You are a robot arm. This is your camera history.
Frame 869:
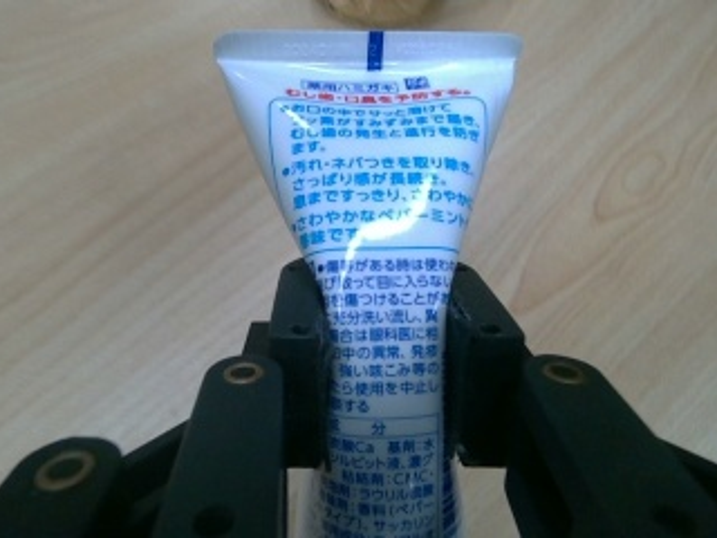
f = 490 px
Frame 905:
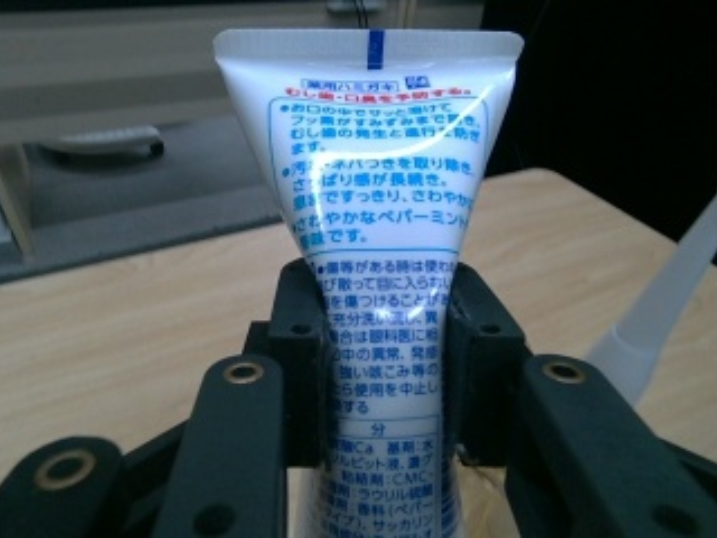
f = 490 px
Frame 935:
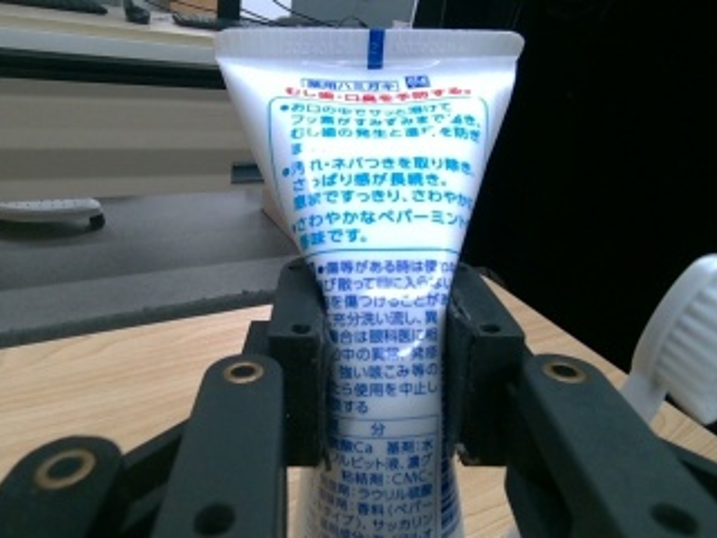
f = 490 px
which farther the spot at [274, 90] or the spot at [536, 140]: the spot at [536, 140]
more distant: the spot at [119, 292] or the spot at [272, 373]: the spot at [119, 292]
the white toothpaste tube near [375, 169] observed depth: 0.090 m
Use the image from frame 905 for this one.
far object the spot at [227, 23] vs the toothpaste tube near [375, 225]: the spot at [227, 23]
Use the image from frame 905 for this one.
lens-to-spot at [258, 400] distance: 0.064 m
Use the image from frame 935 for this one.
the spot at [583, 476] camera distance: 0.054 m
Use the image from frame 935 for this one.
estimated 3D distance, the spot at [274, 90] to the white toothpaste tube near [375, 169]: 0.026 m
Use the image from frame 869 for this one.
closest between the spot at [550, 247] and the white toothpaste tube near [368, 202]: the white toothpaste tube near [368, 202]
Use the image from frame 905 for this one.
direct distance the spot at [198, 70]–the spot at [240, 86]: 1.254 m
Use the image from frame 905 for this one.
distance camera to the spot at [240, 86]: 0.093 m
